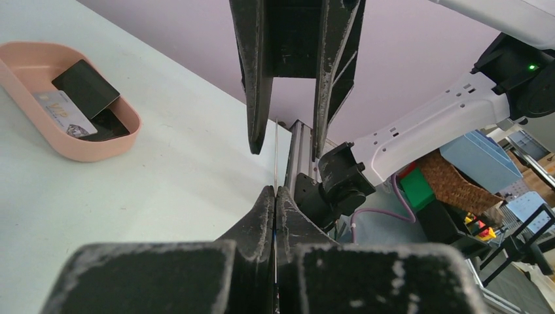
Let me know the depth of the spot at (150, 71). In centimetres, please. That's 54.6 cm.
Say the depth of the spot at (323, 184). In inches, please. I'd estimate 17.4 in.
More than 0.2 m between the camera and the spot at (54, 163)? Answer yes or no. yes
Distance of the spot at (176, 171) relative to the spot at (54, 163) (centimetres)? Around 14.5 cm, point to point.
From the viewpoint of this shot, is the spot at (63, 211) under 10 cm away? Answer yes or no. no
